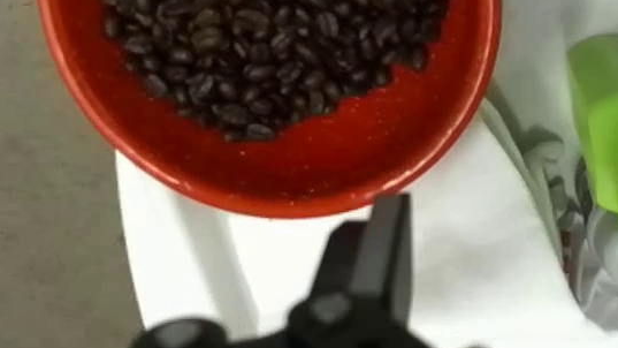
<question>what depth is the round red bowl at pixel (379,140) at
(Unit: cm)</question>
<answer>33.7 centimetres</answer>
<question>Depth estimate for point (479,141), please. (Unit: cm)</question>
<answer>31.9 centimetres</answer>
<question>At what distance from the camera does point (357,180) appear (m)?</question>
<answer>0.324 metres</answer>
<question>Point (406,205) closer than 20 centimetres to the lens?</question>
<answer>yes</answer>
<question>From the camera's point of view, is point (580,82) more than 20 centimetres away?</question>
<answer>yes</answer>
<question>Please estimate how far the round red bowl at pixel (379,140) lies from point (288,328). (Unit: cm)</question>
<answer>22.4 centimetres</answer>
